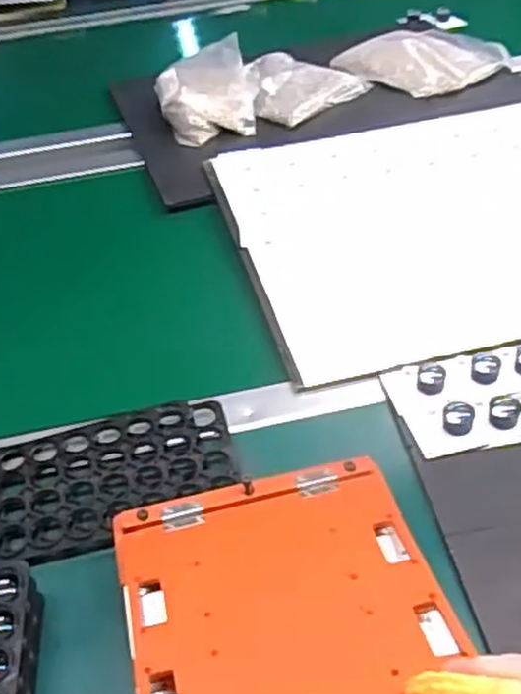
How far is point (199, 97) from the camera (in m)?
0.90
